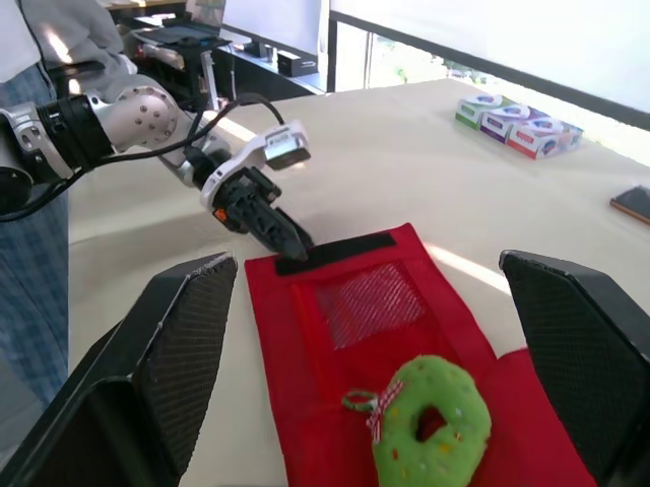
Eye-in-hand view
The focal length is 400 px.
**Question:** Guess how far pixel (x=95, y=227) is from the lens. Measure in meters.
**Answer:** 0.44

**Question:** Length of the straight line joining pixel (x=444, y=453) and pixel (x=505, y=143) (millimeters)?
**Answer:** 519

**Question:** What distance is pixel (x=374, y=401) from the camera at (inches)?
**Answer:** 11

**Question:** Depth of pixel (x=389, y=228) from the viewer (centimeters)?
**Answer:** 43

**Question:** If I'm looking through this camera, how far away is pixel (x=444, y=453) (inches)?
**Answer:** 8

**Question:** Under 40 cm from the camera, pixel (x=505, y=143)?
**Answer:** nope

